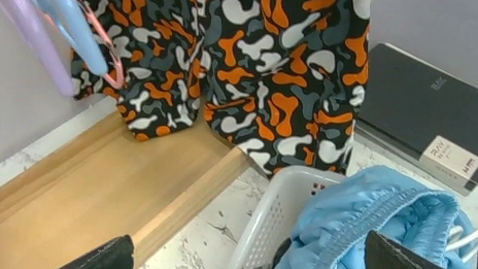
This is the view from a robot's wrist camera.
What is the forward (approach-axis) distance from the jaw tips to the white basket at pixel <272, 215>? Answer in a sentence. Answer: To be level with the white basket at pixel <272, 215>, the gripper must still advance 23.3 cm.
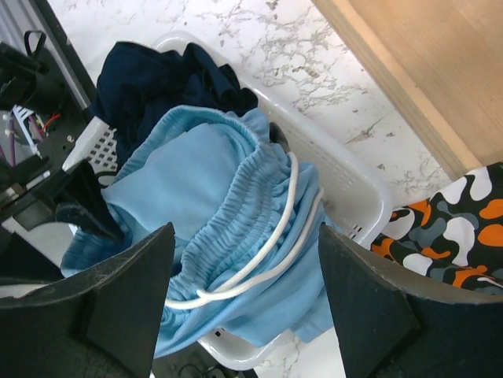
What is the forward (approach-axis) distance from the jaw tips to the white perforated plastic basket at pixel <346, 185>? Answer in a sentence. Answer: To be level with the white perforated plastic basket at pixel <346, 185>, the gripper must still advance 14.8 cm.
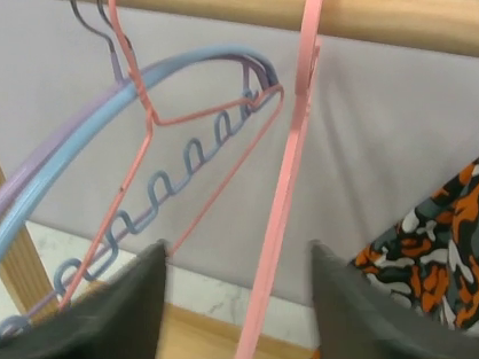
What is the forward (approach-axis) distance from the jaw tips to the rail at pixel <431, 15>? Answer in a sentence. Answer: To be level with the rail at pixel <431, 15>, the gripper must still advance 10.5 cm.
